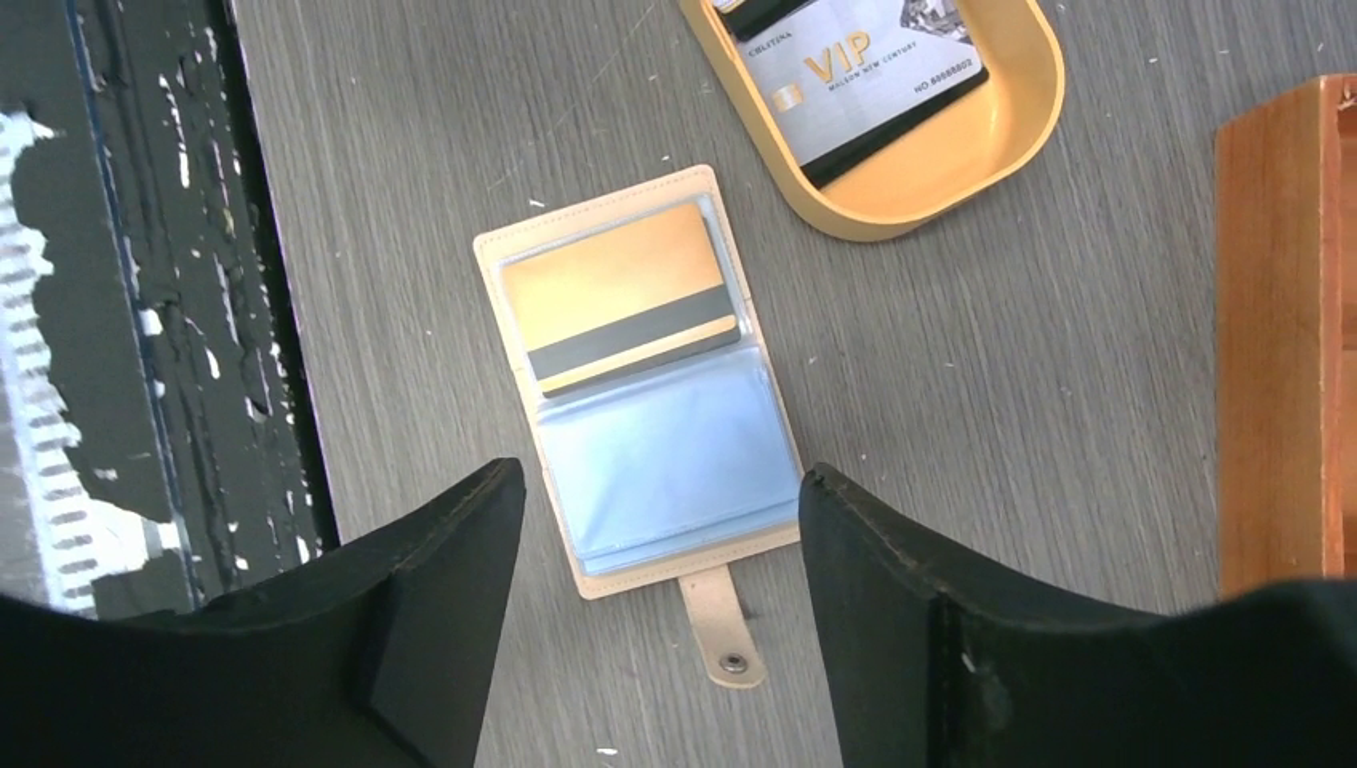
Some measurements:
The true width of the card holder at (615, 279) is 0.100 m.
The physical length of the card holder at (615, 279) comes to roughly 0.197 m.
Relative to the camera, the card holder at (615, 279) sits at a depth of 0.282 m.
